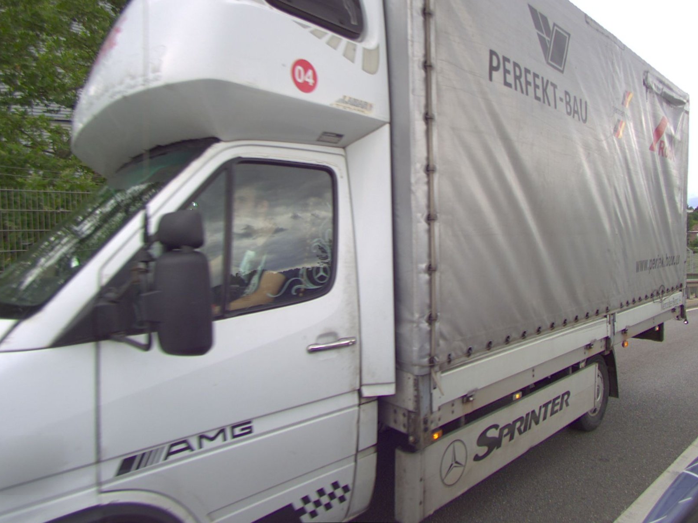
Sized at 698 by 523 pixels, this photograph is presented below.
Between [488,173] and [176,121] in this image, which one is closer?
[176,121]

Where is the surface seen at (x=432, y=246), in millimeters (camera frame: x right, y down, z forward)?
(401, -72, 2061)

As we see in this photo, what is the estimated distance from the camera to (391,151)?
7.06 feet

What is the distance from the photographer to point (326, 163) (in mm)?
2024

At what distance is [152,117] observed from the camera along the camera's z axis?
1929mm

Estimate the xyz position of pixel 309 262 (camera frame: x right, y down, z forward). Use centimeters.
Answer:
(-18, 1, 206)

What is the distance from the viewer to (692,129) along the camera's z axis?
489 centimetres

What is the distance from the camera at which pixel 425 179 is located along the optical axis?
204 centimetres

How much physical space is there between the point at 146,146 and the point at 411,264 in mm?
1468

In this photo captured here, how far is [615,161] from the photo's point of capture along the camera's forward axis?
346cm

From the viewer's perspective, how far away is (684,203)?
4.94 metres

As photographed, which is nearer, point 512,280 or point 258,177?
point 258,177

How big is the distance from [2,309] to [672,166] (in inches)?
226

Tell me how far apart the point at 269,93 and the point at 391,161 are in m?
0.73

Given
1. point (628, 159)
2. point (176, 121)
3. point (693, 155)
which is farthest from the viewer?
point (693, 155)

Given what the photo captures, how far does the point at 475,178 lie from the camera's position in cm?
220

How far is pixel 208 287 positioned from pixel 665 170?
4571 mm

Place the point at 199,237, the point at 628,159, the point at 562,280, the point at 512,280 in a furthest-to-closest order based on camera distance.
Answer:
the point at 628,159
the point at 562,280
the point at 512,280
the point at 199,237

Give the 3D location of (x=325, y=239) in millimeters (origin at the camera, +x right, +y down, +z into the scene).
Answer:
(-125, -110, 2310)

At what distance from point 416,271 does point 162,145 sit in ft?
4.55

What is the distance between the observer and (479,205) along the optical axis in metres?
1.99

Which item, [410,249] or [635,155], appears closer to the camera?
[410,249]

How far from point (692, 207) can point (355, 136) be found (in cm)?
505
